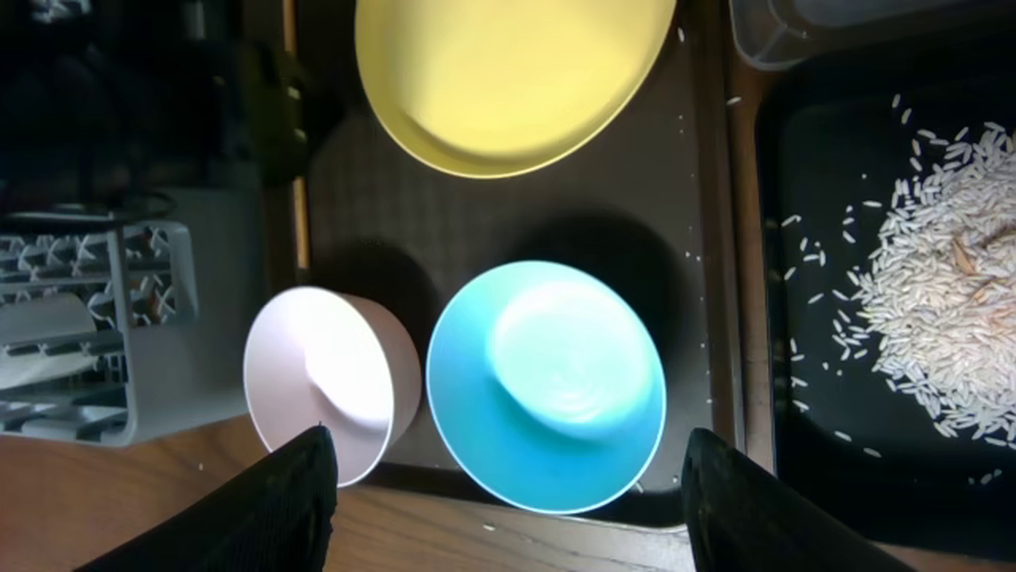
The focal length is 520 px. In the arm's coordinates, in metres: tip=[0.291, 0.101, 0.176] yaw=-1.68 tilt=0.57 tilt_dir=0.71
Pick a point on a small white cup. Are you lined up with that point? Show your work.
Small white cup: at (334, 375)
Going straight down, the gripper lands at: (650, 345)
Gap right in the image ≈ -0.213 m
Gap up in the image ≈ -0.041 m
Image right, in the arm's axes = (cos(yaw), sin(yaw)) = (cos(-1.68), sin(-1.68)) = (-0.109, -0.994)
Image up, in the arm's axes = (-sin(yaw), cos(yaw)) = (0.994, -0.109)
Move = gap right × image right + gap up × image up = -0.213 × (-0.109, -0.994) + (-0.041) × (0.994, -0.109) = (-0.018, 0.216) m
Target = tip + move = (0.291, 0.101) + (-0.018, 0.216) = (0.273, 0.317) m
Distance to move = √((-0.018)² + 0.216²) = 0.217 m
Lined up (within 0.02 m)? 0.217 ≥ 0.02, so no
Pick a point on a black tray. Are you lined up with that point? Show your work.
Black tray: at (619, 213)
Going straight down, the gripper lands at: (650, 345)
Gap right in the image ≈ -0.021 m
Gap up in the image ≈ 0.063 m
Image right, in the arm's axes = (cos(yaw), sin(yaw)) = (cos(-1.68), sin(-1.68)) = (-0.109, -0.994)
Image up, in the arm's axes = (-sin(yaw), cos(yaw)) = (0.994, -0.109)
Move = gap right × image right + gap up × image up = -0.021 × (-0.109, -0.994) + 0.063 × (0.994, -0.109) = (0.065, 0.014) m
Target = tip + move = (0.291, 0.101) + (0.065, 0.014) = (0.356, 0.115) m
Distance to move = √(0.065² + 0.014²) = 0.066 m
Lined up (within 0.02 m)? 0.066 ≥ 0.02, so no
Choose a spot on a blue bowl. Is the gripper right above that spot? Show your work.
Blue bowl: at (545, 371)
Going straight down, the gripper lands at: (650, 345)
Gap right in the image ≈ -0.059 m
Gap up in the image ≈ -0.022 m
Image right, in the arm's axes = (cos(yaw), sin(yaw)) = (cos(-1.68), sin(-1.68)) = (-0.109, -0.994)
Image up, in the arm's axes = (-sin(yaw), cos(yaw)) = (0.994, -0.109)
Move = gap right × image right + gap up × image up = -0.059 × (-0.109, -0.994) + (-0.022) × (0.994, -0.109) = (-0.015, 0.061) m
Target = tip + move = (0.291, 0.101) + (-0.015, 0.061) = (0.276, 0.162) m
Distance to move = √((-0.015)² + 0.061²) = 0.063 m
Lined up (within 0.02 m)? 0.063 ≥ 0.02, so no
